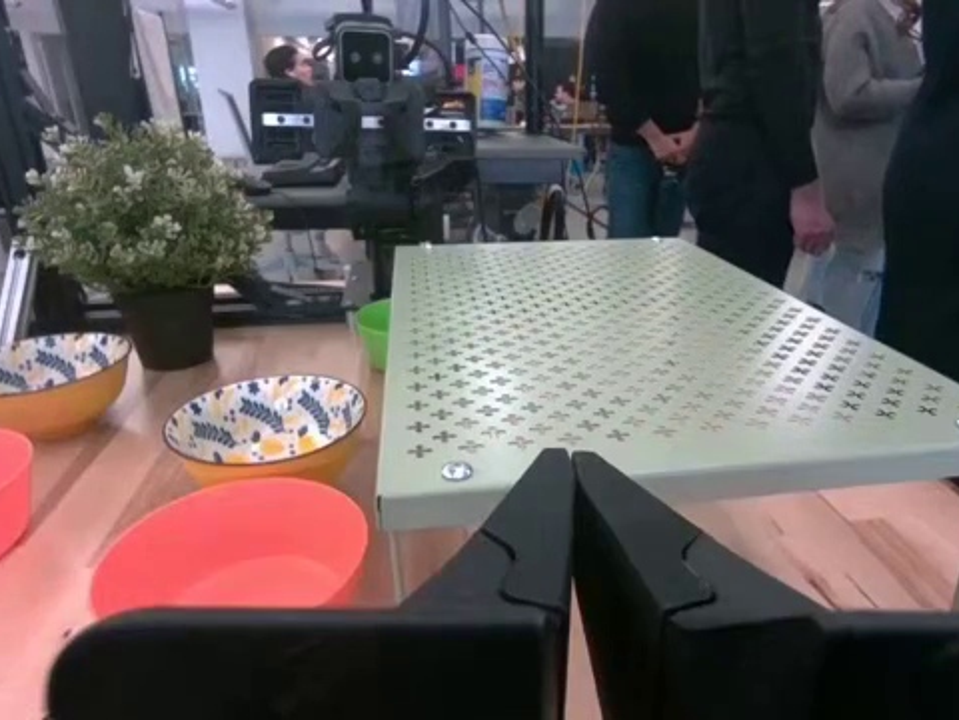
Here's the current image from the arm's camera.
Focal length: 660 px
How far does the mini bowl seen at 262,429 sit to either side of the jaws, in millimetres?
left by 179 millimetres

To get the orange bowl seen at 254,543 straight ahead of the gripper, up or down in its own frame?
down

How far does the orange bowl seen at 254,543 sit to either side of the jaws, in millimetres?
left by 145 millimetres

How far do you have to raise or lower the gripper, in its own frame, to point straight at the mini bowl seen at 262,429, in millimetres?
down by 143 millimetres

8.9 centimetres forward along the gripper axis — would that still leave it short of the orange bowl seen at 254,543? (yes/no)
yes

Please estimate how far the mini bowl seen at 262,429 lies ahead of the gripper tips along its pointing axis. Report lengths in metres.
about 0.312 metres

